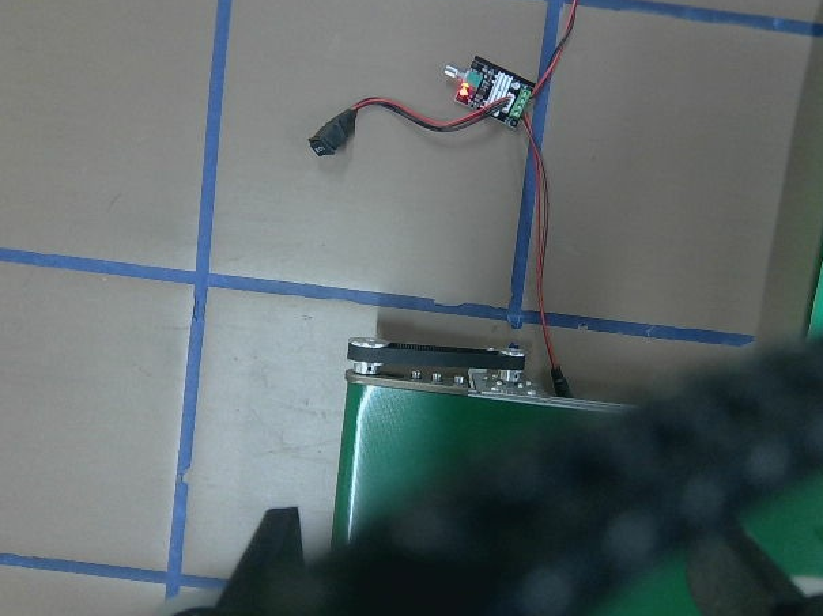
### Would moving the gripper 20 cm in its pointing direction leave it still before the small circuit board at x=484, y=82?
Yes

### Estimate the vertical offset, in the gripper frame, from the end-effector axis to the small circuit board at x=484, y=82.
17.5 cm up

